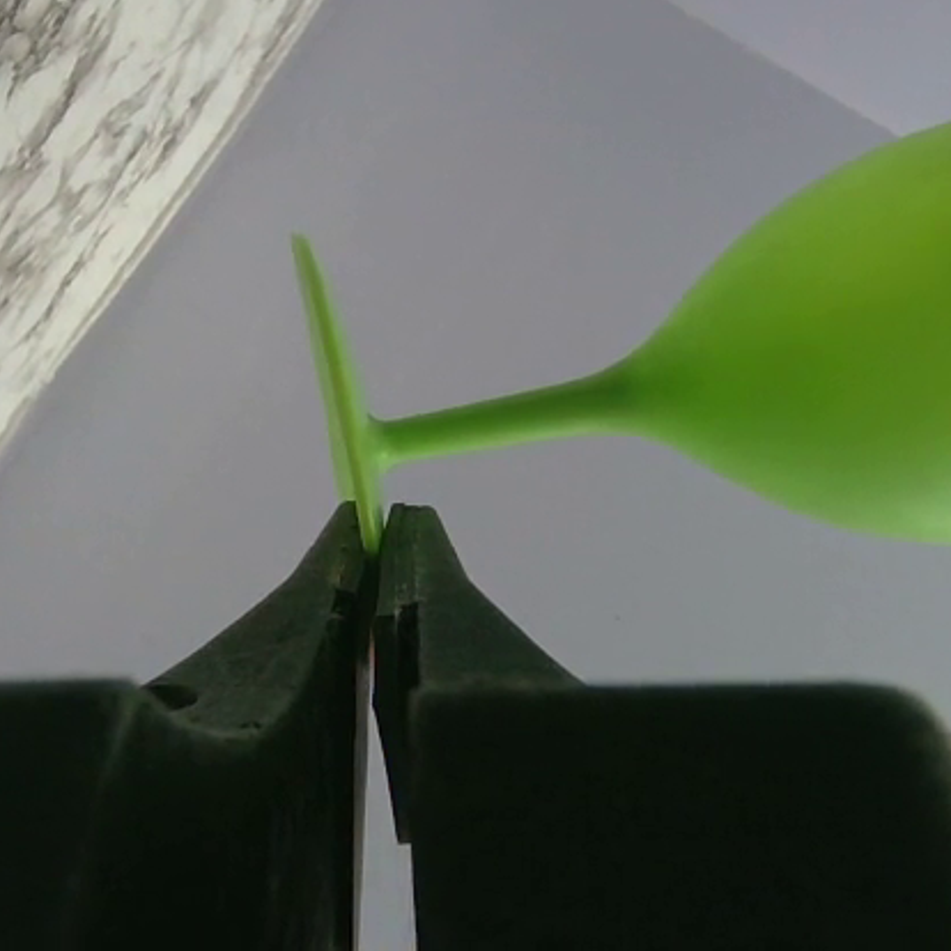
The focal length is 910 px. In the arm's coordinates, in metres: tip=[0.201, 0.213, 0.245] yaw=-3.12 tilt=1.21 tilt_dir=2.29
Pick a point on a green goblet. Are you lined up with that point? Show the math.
Green goblet: pixel (913, 359)
Spot straight below the gripper: left of the image
Gap right in the image ≈ 0.064 m
Gap up in the image ≈ 0.008 m
Image right, in the arm's axes = (cos(yaw), sin(yaw)) = (cos(-3.12), sin(-3.12)) = (-1.000, -0.022)
Image up, in the arm's axes = (-sin(yaw), cos(yaw)) = (0.022, -1.000)
Move = gap right * image right + gap up * image up = 0.064 * (-1.000, -0.022) + 0.008 * (0.022, -1.000) = (-0.064, -0.009) m
New position = tip + move = (0.201, 0.213) + (-0.064, -0.009) = (0.137, 0.204) m
Length of the move = sqrt((-0.064)^2 + (-0.009)^2) = 0.065 m
Lined up (within 0.02 m)? 0.065 >= 0.02, so no
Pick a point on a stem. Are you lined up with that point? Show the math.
Stem: pixel (591, 405)
Spot straight below the gripper: left of the image
Gap right in the image ≈ 0.033 m
Gap up in the image ≈ -0.010 m
Image right, in the arm's axes = (cos(yaw), sin(yaw)) = (cos(-3.12), sin(-3.12)) = (-1.000, -0.022)
Image up, in the arm's axes = (-sin(yaw), cos(yaw)) = (0.022, -1.000)
Move = gap right * image right + gap up * image up = 0.033 * (-1.000, -0.022) + (-0.010) * (0.022, -1.000) = (-0.033, 0.009) m
New position = tip + move = (0.201, 0.213) + (-0.033, 0.009) = (0.168, 0.222) m
Length of the move = sqrt((-0.033)^2 + 0.009^2) = 0.034 m
Lined up (within 0.02 m)? 0.034 >= 0.02, so no
